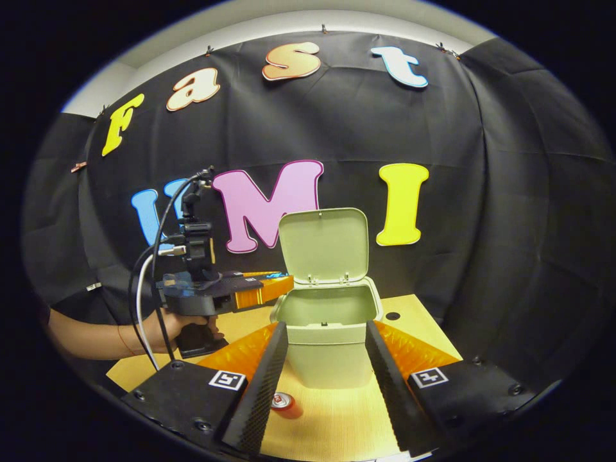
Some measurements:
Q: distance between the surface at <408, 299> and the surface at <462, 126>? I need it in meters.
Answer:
0.783 meters.
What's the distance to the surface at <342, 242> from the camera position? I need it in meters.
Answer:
0.439 meters.
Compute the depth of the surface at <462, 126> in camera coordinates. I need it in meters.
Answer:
0.462 meters.
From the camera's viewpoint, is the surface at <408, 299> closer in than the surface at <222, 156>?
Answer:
No.
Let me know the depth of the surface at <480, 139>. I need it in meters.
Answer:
0.462 meters.
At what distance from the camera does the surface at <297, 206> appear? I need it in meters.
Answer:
0.606 meters.
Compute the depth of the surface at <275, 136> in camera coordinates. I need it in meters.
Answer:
0.548 meters.
